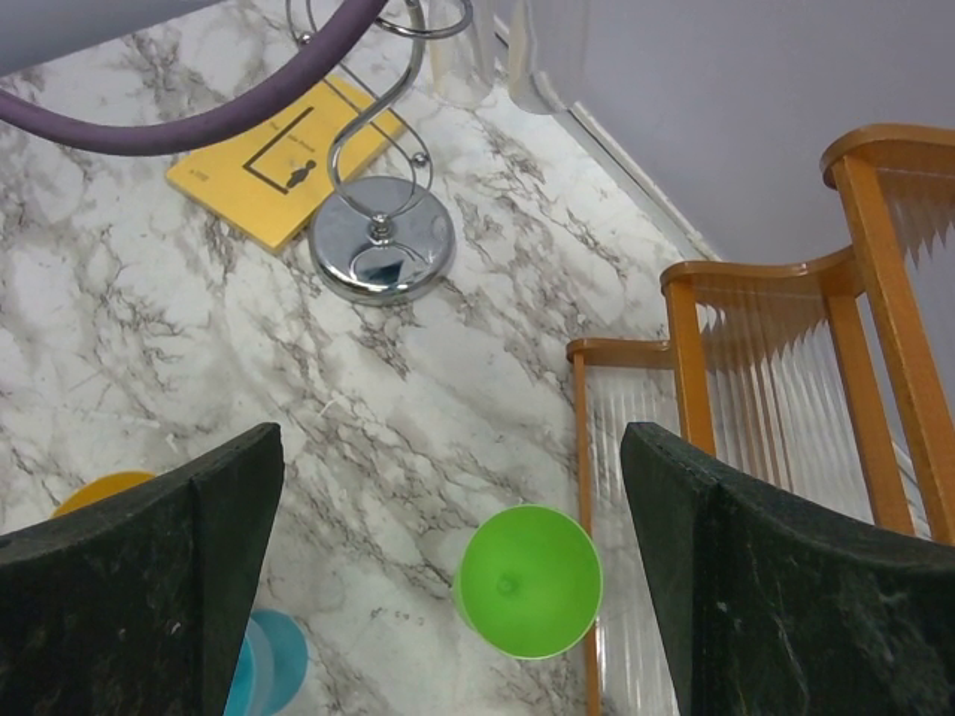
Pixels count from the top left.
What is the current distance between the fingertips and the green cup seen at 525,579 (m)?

Distance is 0.313 metres.

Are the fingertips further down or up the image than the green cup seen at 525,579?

The fingertips are further up in the image.

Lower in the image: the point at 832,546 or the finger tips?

In the image, the point at 832,546 appears lower than the finger tips.

